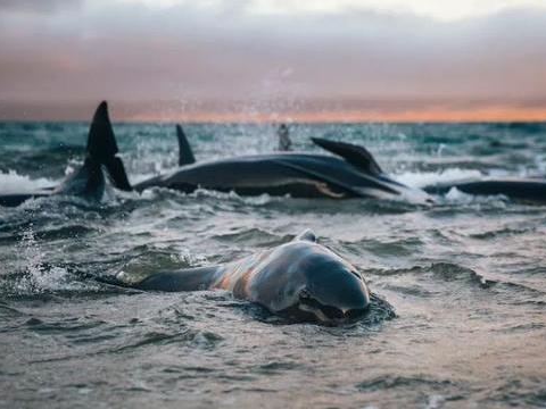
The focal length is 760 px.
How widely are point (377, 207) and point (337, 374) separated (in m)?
6.22

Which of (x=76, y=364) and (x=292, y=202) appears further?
(x=292, y=202)

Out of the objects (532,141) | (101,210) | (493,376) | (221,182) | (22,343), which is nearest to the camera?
(493,376)

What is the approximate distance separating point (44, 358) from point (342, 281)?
4.85ft

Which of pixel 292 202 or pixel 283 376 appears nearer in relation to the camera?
pixel 283 376

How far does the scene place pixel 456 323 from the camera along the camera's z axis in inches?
157

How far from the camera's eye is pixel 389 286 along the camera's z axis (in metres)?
4.95

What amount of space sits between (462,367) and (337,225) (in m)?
4.87

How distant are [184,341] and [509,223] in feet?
18.3

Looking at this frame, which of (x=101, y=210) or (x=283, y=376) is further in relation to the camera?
(x=101, y=210)

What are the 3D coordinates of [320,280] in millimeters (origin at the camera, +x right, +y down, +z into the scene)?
(242, 388, 3872)

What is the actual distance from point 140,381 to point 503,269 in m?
3.30

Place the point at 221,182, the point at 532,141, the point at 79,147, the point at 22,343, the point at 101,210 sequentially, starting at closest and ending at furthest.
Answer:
1. the point at 22,343
2. the point at 101,210
3. the point at 221,182
4. the point at 79,147
5. the point at 532,141

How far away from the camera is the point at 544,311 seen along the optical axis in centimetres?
419

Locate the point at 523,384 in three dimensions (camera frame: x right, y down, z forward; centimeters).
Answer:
(100, 72, 297)

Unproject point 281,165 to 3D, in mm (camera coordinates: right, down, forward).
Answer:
(119, -542, 10442)

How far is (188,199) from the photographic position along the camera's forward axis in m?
10.2

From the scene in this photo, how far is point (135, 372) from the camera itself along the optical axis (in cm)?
323

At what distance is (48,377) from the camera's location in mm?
3174

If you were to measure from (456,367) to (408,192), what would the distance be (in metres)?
6.92

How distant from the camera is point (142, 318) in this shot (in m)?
4.11

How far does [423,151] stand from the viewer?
3566cm

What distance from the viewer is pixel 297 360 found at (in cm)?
332
